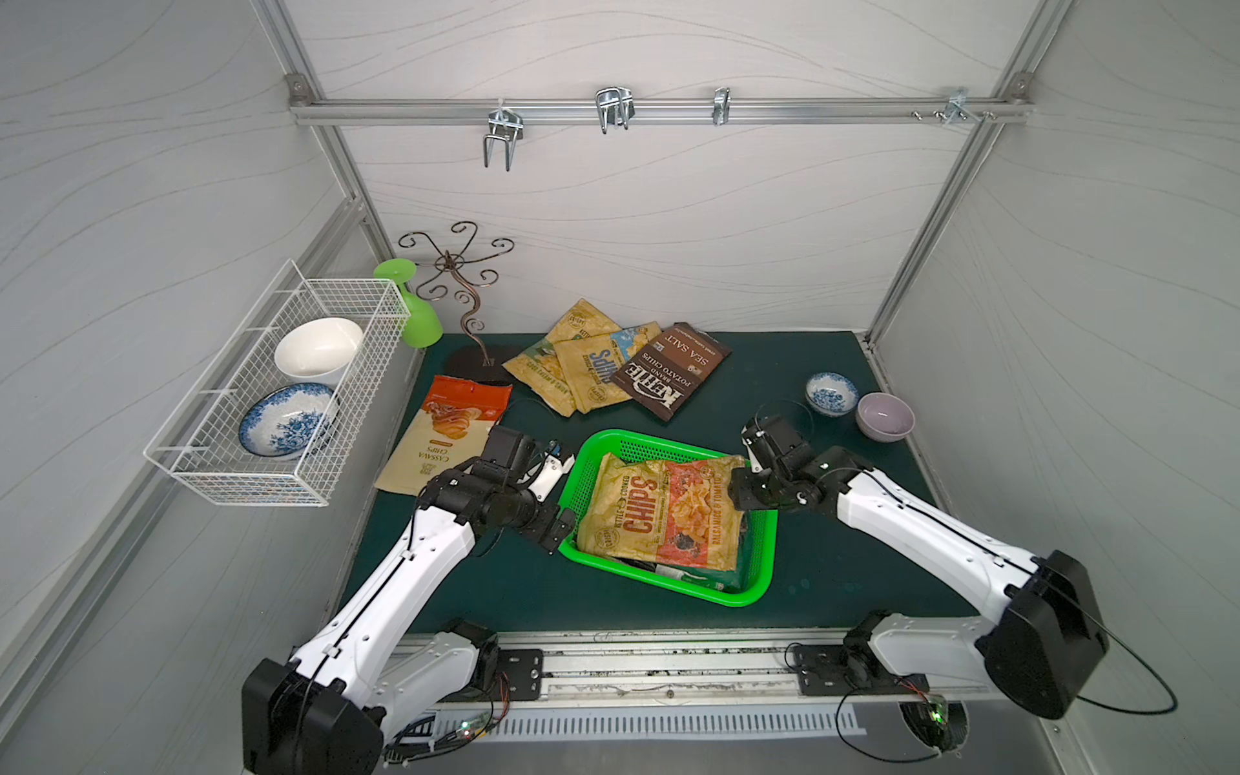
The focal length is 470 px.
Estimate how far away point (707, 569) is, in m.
0.804
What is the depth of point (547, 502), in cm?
70.0
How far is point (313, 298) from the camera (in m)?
0.788
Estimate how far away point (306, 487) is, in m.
0.561
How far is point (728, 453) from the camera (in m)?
0.904
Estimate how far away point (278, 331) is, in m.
0.713
